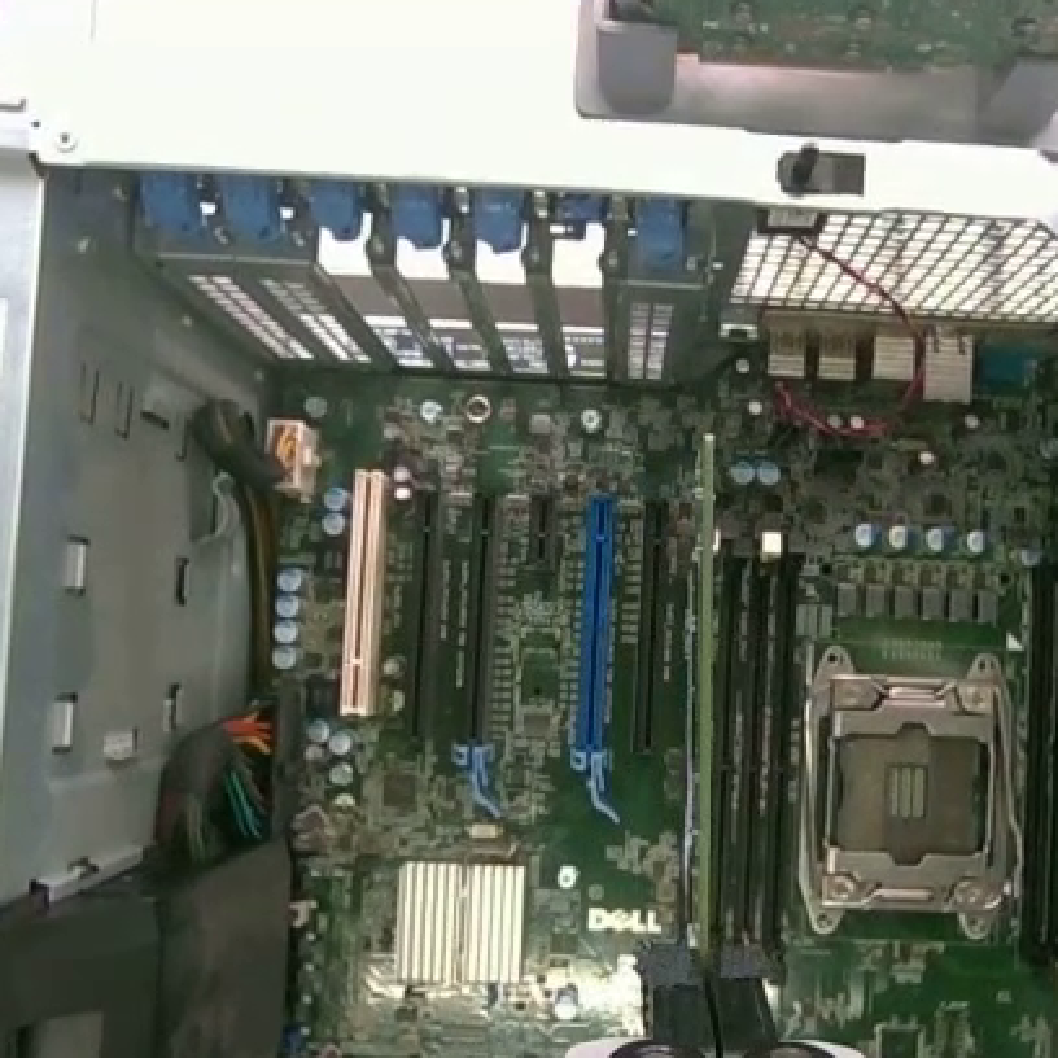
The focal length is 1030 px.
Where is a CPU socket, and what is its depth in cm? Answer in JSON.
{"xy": [908, 818], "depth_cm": 36.9}
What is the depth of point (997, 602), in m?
0.376
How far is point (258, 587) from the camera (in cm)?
36.2
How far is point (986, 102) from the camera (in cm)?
39.0
